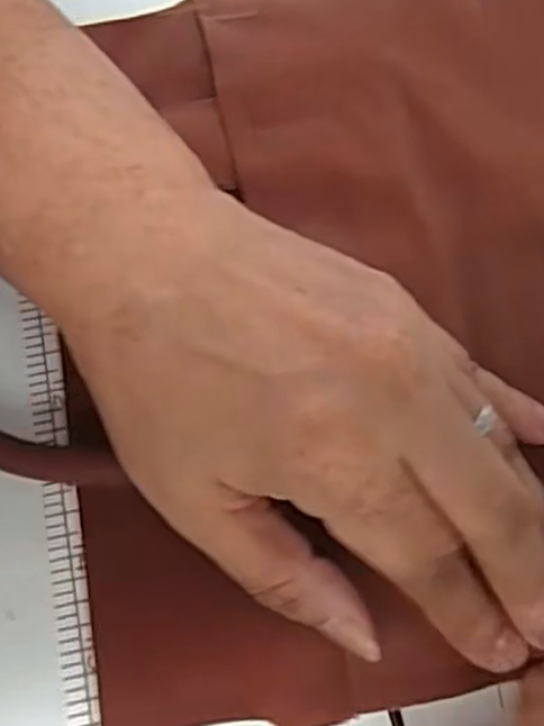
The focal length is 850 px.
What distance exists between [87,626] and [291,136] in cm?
16.6

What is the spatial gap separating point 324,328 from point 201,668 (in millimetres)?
100

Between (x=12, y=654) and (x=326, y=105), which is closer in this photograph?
(x=12, y=654)

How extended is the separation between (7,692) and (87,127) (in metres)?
0.152

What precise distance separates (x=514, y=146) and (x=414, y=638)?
161 mm

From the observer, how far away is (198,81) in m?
0.291

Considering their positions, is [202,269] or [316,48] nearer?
[202,269]

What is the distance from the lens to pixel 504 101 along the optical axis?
289 millimetres

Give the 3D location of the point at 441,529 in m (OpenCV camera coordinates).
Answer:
(0.040, 0.039, 0.205)

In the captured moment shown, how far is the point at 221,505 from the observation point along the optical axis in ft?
0.696

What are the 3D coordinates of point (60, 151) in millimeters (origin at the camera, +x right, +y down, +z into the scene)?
(-53, -53, 207)

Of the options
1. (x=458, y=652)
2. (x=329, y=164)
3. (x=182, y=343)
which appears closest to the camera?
(x=182, y=343)

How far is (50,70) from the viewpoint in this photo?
0.701 feet

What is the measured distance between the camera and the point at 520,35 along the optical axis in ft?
0.989

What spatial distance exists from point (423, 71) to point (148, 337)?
0.495ft

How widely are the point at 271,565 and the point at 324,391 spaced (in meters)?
0.052

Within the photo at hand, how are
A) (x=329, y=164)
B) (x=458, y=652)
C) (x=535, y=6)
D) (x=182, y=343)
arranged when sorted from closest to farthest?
1. (x=182, y=343)
2. (x=458, y=652)
3. (x=329, y=164)
4. (x=535, y=6)

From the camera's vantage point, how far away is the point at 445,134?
282mm

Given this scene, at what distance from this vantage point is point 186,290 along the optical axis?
0.206m

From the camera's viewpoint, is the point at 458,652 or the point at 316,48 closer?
the point at 458,652

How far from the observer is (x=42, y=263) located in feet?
0.688

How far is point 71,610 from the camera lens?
240 millimetres

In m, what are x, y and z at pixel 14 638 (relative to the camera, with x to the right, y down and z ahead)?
(-0.071, 0.075, 0.236)
